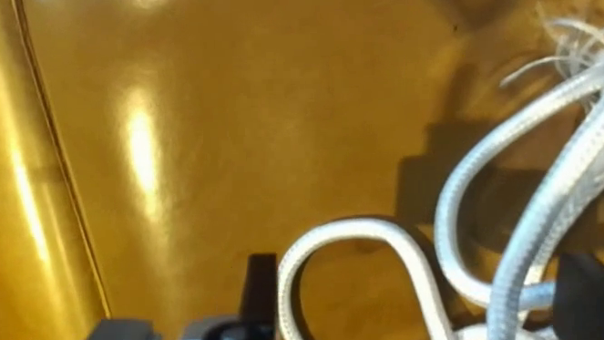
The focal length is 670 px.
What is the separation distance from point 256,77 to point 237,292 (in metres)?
0.08

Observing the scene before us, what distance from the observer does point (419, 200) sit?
21.7cm

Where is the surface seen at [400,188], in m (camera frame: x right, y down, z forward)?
(0.032, 0.006, 0.218)

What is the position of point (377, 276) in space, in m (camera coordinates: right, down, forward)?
(0.026, 0.037, 0.227)

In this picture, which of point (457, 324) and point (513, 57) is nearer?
point (513, 57)

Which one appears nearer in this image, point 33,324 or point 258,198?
point 258,198

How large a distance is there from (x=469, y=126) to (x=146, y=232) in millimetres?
130

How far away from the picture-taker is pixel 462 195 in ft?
0.69

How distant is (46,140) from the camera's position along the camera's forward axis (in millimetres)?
266

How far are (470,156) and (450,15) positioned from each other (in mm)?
43

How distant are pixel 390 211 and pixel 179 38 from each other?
0.312 feet

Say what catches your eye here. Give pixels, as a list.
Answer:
- rope (509, 282)

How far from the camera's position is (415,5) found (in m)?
0.21

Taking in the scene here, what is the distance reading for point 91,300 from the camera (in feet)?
0.91

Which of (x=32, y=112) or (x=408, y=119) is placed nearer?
(x=408, y=119)

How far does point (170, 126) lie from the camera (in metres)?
0.25

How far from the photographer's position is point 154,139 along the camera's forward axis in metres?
0.25

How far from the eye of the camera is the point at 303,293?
240 mm
